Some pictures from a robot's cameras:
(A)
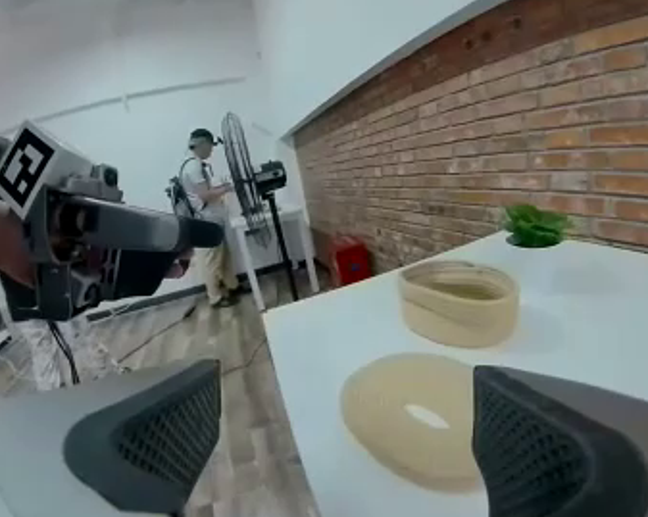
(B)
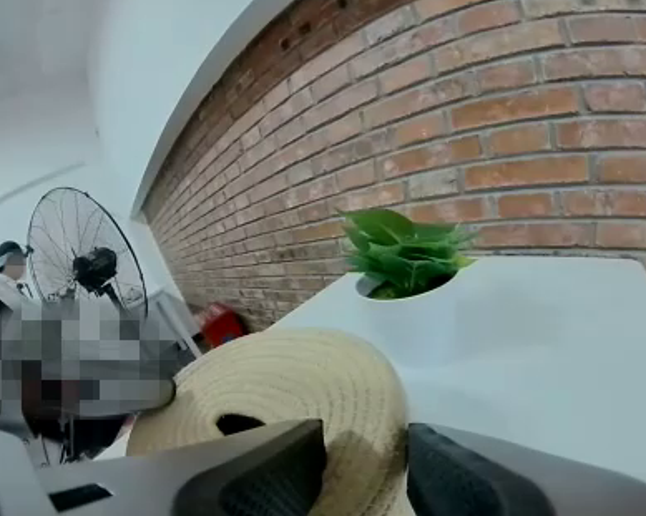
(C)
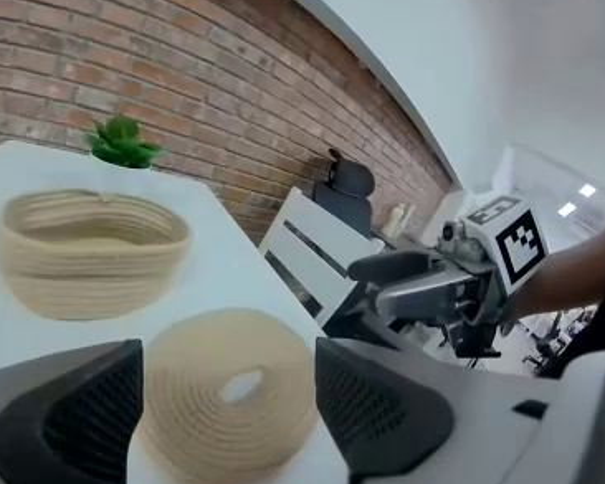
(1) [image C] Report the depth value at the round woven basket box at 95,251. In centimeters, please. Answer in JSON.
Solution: {"estimate_cm": 15.9}
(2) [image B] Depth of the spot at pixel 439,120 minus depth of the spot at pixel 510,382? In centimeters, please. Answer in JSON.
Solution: {"estimate_cm": 26.9}
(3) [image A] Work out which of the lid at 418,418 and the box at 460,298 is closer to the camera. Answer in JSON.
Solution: {"estimate": "lid"}
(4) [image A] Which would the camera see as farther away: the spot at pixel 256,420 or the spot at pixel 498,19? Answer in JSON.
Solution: {"estimate": "spot at pixel 256,420"}
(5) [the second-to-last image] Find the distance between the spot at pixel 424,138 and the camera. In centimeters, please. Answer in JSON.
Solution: {"estimate_cm": 47.6}
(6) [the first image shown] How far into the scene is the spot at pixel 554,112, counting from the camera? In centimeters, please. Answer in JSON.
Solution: {"estimate_cm": 58.8}
